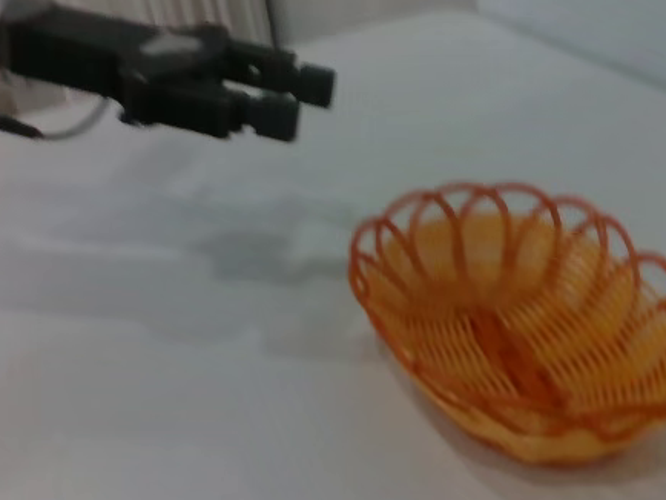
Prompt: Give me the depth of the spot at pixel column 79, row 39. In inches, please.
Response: 15.4 inches

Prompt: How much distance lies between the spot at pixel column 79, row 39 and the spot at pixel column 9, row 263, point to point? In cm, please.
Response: 19.2 centimeters

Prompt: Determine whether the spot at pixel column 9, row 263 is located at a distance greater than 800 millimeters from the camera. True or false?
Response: false

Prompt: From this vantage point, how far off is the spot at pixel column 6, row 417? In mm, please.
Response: 416 millimeters

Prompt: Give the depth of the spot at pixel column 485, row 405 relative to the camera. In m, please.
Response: 0.320 meters

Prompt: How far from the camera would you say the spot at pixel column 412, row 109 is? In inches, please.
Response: 25.9 inches

